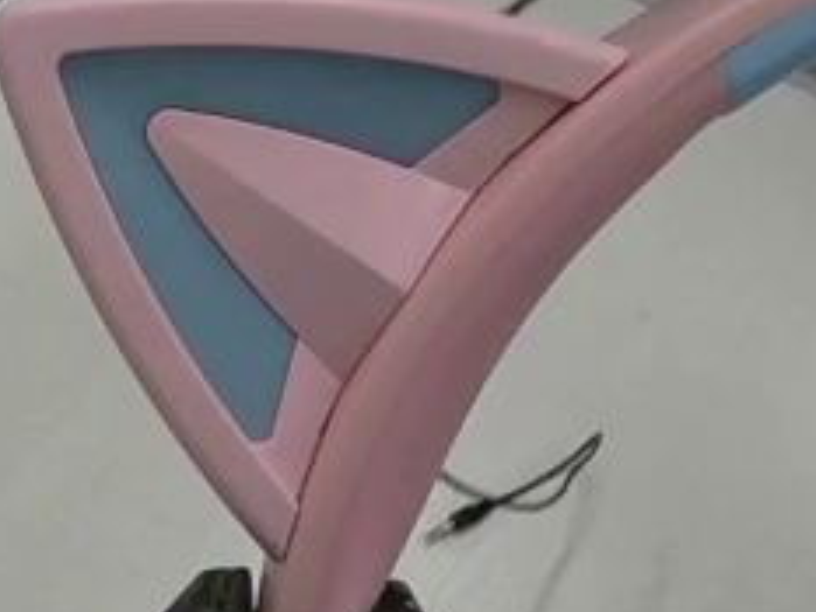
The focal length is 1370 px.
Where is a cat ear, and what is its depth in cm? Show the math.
Position in the image: (257, 159)
Edge pixels: (12, 4), (414, 280)
Size in pixels = sqrt((414 - 12)**2 + (280 - 4)**2) = 488 px
True size ~ 4.5 cm
Depth = focal length * true size / size in pixels = 1370 * 4.5 / 488 = 12.6 cm
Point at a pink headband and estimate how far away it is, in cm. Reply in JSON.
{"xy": [397, 271], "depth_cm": 13.0}
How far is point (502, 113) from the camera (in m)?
0.130
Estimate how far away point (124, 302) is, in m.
0.130
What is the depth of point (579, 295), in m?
0.679
